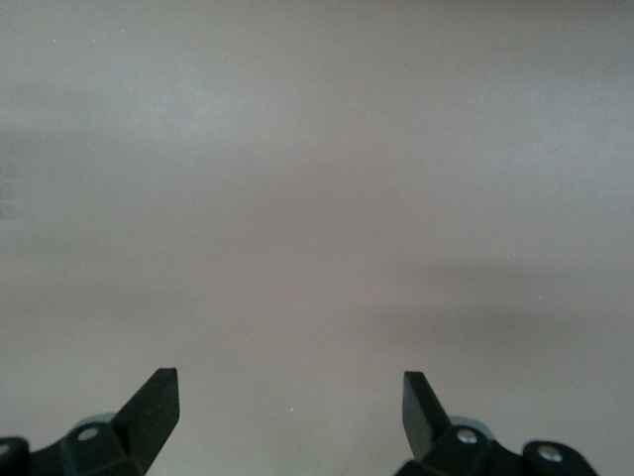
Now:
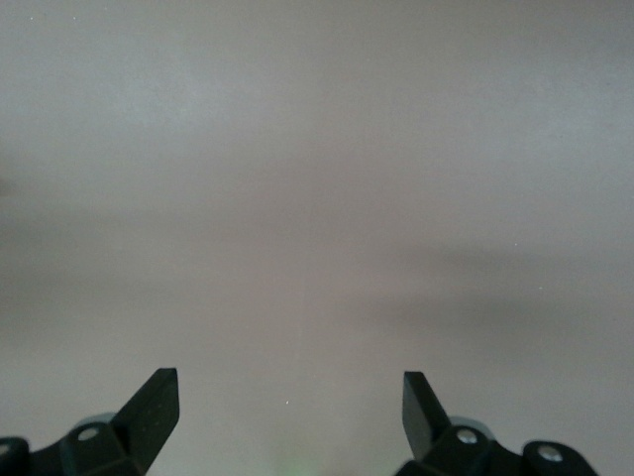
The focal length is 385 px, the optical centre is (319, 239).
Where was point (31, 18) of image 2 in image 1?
[53, 40]
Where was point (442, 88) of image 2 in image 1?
[441, 104]
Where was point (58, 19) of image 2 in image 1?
[78, 40]
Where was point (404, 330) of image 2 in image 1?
[406, 338]
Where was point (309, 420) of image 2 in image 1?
[313, 427]
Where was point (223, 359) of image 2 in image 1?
[229, 365]
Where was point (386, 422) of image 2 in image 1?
[389, 429]
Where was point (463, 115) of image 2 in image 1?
[461, 129]
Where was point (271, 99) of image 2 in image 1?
[278, 115]
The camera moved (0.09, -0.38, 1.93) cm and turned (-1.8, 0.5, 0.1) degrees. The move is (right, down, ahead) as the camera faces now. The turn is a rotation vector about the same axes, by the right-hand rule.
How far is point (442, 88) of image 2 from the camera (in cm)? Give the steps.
Match in image 1: (441, 104)
Lens distortion: small
Corrected for the turn = (441, 104) rotated by (1.8, -0.5, -0.1) degrees = (438, 90)
Parallax in x = 438 - 442 = -4 px, too small to triangulate
Depth: about 51.0 cm
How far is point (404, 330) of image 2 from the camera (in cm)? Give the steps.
Match in image 1: (406, 338)
Lens distortion: small
Corrected for the turn = (406, 338) rotated by (1.8, -0.5, -0.1) degrees = (402, 325)
Parallax in y = 325 - 330 = -5 px, too small to triangulate
Depth: about 58.3 cm
